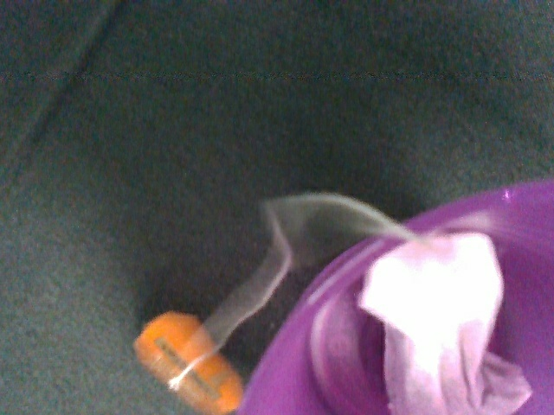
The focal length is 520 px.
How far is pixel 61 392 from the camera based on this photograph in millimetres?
139

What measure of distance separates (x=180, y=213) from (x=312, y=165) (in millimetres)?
37

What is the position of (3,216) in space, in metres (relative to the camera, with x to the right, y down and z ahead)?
(-0.072, 0.002, 0.139)

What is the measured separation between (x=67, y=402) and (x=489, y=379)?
0.346 feet

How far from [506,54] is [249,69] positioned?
0.217 ft

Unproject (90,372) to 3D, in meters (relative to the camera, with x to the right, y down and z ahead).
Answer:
(-0.049, 0.043, 0.139)

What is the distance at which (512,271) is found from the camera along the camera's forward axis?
0.125 metres

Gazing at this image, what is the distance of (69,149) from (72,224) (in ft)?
0.065

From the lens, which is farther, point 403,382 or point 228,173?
point 228,173

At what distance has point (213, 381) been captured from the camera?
133 mm

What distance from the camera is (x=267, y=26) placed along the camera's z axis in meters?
0.137

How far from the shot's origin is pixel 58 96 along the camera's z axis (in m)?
0.139

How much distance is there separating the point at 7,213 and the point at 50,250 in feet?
0.049

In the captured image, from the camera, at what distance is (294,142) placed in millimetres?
137

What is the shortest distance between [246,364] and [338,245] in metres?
0.039

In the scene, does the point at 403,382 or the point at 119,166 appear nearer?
the point at 403,382

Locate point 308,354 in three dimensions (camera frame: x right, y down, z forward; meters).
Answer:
(0.008, 0.038, 0.135)

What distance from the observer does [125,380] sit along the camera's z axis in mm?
139

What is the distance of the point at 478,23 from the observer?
136 millimetres

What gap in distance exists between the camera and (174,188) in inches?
5.44
